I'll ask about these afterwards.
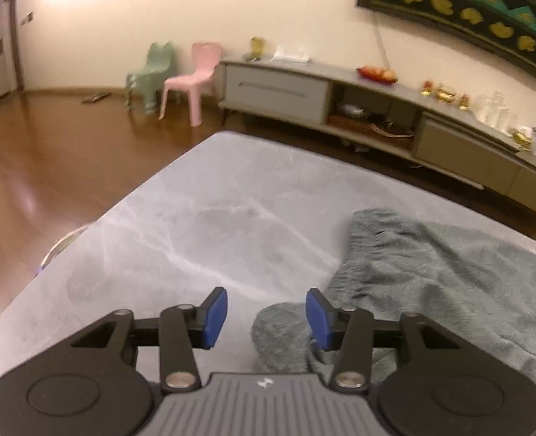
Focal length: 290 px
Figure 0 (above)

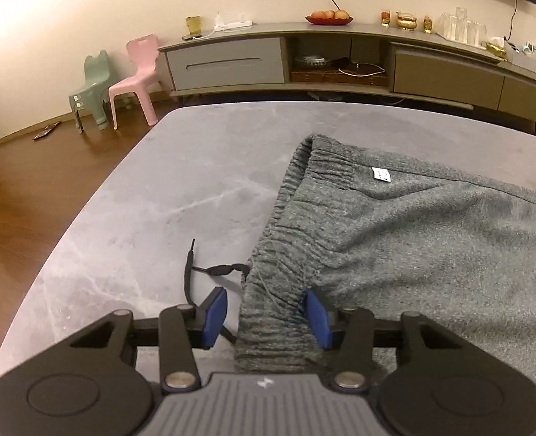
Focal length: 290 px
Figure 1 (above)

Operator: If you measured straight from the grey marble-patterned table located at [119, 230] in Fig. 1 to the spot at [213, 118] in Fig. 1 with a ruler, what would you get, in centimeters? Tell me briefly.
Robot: 21.5 centimetres or so.
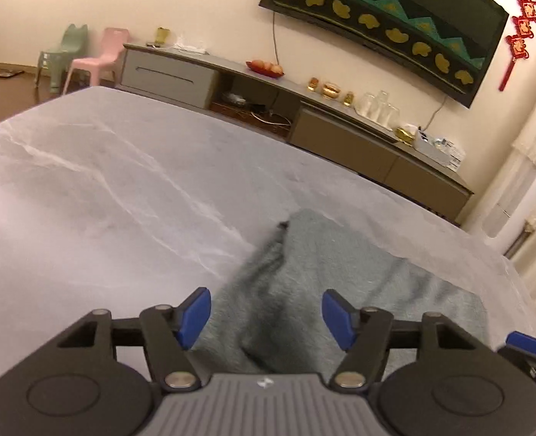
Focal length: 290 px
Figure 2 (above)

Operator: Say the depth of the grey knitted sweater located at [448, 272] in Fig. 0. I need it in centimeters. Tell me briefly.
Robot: Roughly 33.1 centimetres from the viewpoint.
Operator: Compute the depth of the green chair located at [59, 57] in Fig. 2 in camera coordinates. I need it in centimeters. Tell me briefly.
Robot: Roughly 134.1 centimetres from the viewpoint.
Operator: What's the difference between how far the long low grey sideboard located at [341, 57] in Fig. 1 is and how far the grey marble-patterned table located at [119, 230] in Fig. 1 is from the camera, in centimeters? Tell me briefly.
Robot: Close to 105.3 centimetres.
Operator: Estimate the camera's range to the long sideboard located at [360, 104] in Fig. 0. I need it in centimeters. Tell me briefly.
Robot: It's 148.2 centimetres away.
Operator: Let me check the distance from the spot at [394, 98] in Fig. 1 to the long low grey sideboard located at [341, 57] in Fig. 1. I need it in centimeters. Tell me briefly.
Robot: Somewhere around 34.8 centimetres.
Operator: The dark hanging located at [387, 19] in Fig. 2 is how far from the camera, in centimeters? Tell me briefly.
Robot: Its depth is about 124.1 centimetres.
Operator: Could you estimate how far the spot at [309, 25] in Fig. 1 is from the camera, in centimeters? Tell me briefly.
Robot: Roughly 113.8 centimetres.
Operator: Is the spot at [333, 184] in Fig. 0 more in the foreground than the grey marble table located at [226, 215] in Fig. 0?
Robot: No
